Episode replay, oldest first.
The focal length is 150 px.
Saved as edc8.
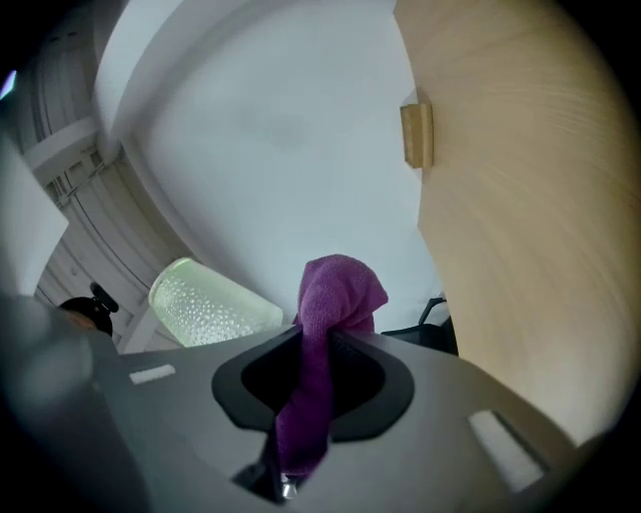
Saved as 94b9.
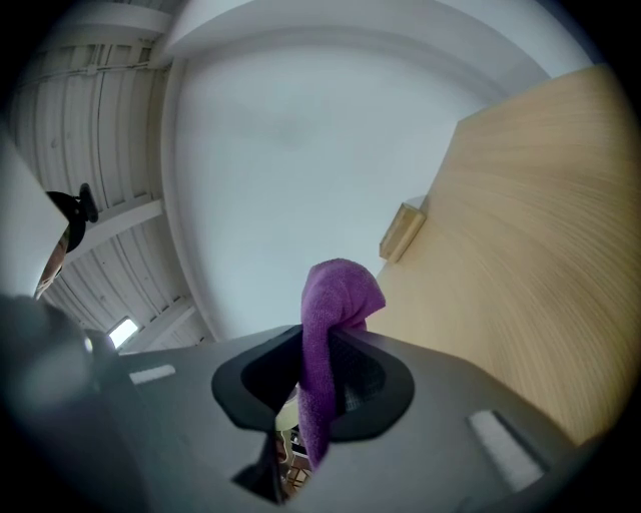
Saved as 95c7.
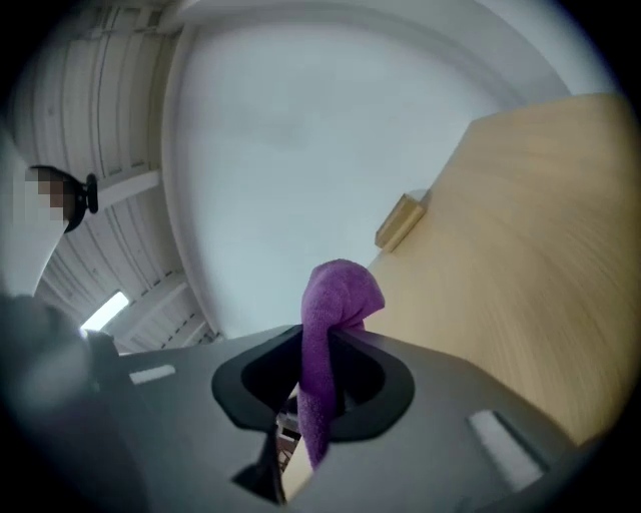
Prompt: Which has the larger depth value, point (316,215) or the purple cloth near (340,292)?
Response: point (316,215)

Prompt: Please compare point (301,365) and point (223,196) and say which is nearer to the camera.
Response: point (301,365)

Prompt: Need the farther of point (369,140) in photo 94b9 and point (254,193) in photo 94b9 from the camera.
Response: point (254,193) in photo 94b9

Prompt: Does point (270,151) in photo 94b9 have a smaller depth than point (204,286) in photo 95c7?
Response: yes

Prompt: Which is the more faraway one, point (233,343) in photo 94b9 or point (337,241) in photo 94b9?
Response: point (337,241) in photo 94b9

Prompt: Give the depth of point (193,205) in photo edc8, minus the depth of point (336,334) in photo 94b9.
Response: 81.1 centimetres

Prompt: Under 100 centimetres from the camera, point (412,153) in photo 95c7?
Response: yes

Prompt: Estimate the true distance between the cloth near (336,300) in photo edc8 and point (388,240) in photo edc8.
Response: 84.6 centimetres

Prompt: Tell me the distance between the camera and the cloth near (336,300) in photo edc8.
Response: 10.1 centimetres

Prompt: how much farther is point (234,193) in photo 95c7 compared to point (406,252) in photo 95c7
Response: 36.4 centimetres

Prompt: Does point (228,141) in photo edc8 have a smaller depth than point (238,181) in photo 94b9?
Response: yes

